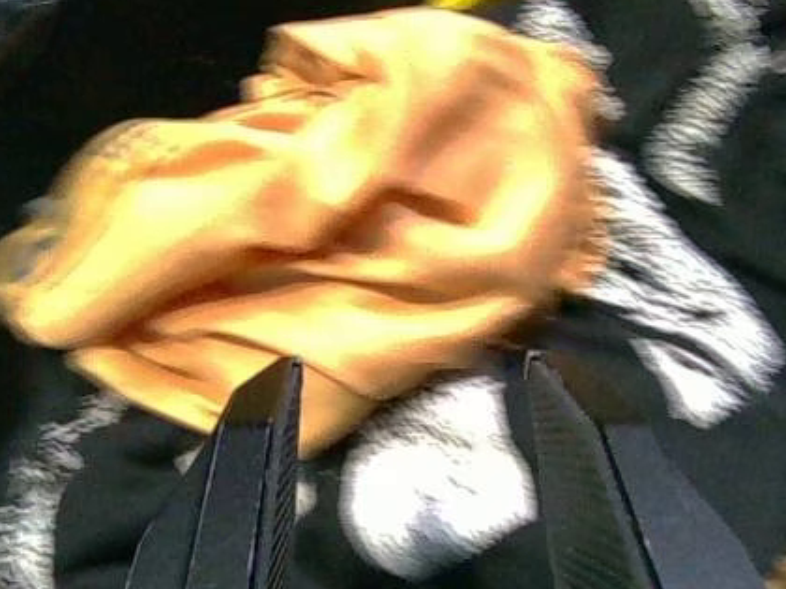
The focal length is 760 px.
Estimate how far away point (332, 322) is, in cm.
16.4
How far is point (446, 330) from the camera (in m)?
0.159
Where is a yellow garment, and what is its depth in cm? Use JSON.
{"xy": [363, 219], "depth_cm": 17.9}
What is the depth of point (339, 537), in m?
0.140
